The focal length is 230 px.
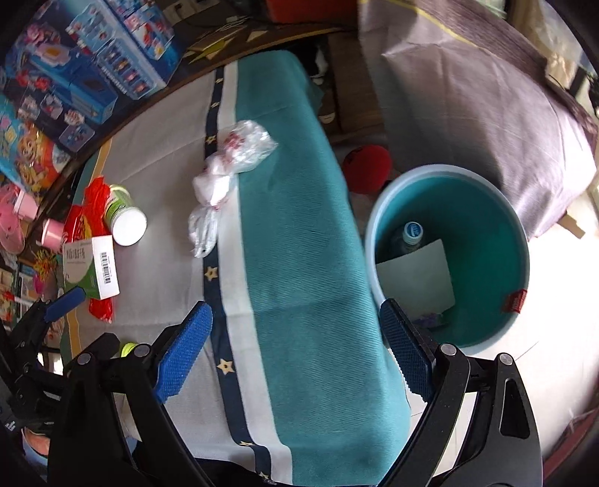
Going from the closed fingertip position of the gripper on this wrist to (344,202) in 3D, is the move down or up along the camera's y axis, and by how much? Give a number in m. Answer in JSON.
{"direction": "up", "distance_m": 0.073}

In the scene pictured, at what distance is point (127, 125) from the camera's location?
385 millimetres

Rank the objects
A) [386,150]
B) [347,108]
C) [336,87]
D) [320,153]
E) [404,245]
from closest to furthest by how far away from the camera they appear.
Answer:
[320,153], [404,245], [336,87], [347,108], [386,150]

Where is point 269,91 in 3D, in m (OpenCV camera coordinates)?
(-0.039, -0.217, 0.282)

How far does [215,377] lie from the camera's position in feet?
0.579

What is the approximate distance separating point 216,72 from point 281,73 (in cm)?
16.1

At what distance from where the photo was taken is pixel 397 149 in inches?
17.72

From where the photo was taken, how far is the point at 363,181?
2.096 ft

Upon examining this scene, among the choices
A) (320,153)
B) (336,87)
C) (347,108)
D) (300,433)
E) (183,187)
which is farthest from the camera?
(347,108)

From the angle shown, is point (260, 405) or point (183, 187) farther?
point (183, 187)

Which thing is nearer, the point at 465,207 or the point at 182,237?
the point at 182,237

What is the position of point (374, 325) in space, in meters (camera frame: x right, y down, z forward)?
(0.062, 0.067, 0.167)

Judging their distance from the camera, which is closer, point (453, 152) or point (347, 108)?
point (453, 152)

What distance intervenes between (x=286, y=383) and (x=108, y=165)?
52.8cm

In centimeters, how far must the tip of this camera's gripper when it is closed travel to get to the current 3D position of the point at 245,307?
8.0

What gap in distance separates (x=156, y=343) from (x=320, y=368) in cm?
13.3

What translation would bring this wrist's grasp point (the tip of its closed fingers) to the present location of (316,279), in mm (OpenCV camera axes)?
(15, -5, 57)

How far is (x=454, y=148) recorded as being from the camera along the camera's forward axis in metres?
0.263

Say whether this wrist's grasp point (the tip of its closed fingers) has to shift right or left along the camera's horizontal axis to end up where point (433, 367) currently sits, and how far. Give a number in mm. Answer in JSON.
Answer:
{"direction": "right", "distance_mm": 46}

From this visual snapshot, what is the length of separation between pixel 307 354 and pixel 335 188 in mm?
150

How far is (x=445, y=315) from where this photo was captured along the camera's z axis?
0.332 metres

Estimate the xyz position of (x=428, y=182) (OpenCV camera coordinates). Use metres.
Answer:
(0.175, -0.078, 0.262)

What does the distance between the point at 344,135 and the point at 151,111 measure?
529mm

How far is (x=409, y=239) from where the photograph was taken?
323 mm

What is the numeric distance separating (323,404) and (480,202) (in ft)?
1.022

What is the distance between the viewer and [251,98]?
28.5 cm

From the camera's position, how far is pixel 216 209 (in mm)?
209
